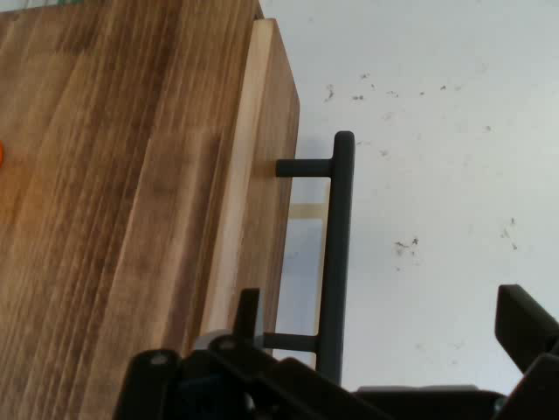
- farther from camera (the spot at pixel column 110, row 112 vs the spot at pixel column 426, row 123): the spot at pixel column 426, row 123
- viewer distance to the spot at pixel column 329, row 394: 4.0 inches
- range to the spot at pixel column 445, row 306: 14.8 inches
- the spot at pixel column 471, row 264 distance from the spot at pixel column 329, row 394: 12.3 inches
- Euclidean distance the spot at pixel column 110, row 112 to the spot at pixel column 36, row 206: 3.0 inches
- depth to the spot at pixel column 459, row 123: 17.3 inches
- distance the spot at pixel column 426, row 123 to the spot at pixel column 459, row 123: 1.0 inches
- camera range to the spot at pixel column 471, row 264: 15.2 inches
